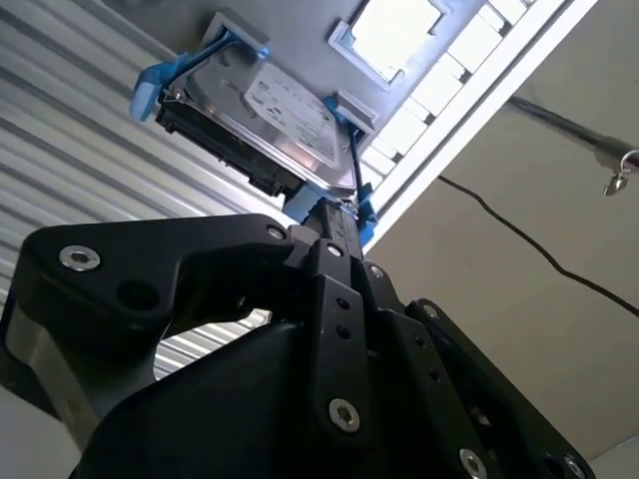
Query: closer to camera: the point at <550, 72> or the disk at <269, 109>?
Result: the disk at <269, 109>
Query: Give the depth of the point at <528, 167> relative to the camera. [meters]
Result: 1.182 m
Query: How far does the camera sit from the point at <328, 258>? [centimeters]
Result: 11.3 cm
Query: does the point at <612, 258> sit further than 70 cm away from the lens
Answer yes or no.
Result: yes
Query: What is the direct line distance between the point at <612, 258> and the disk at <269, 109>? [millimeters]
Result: 1610 mm
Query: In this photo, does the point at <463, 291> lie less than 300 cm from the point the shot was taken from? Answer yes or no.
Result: yes
